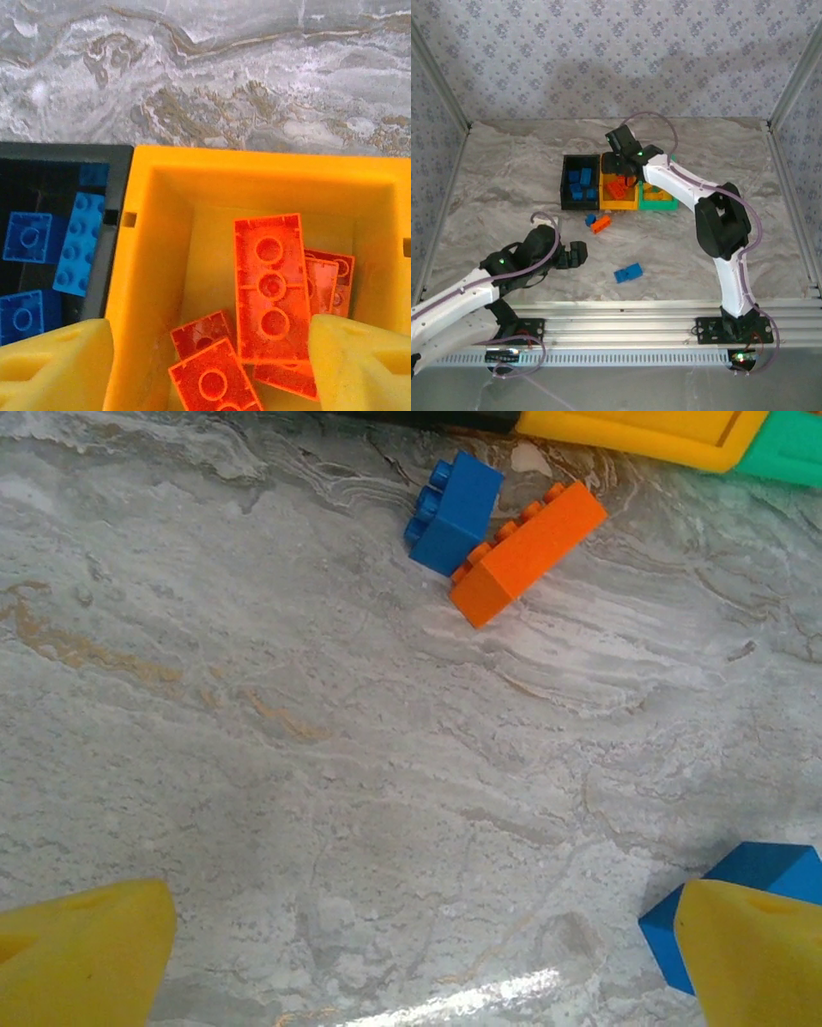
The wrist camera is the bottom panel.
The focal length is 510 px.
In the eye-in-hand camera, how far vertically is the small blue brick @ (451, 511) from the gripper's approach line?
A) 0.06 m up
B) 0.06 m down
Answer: A
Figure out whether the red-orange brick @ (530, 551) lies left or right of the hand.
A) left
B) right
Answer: B
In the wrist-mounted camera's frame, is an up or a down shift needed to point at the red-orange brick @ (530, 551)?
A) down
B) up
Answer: B
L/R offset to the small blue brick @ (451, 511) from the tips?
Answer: 0.01 m to the right.
